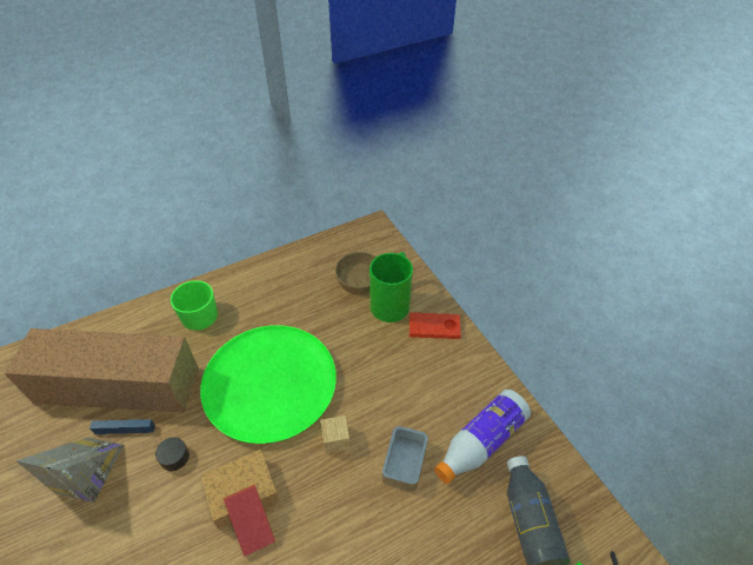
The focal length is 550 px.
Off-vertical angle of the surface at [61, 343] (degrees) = 90
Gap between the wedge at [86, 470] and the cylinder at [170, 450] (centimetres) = 6.3
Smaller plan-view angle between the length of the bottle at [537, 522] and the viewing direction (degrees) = 8
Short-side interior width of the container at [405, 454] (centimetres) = 4.6
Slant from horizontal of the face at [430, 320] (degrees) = 0
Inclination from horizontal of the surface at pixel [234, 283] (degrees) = 0
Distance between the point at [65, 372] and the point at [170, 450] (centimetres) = 19.9
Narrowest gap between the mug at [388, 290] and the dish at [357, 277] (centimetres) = 0.7
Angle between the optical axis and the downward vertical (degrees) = 41
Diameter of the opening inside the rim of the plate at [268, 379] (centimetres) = 21.9
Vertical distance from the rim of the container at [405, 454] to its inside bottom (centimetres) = 2.5
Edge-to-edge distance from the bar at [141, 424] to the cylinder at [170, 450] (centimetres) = 3.7
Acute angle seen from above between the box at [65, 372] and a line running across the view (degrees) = 4
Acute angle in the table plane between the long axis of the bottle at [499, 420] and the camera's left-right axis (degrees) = 42
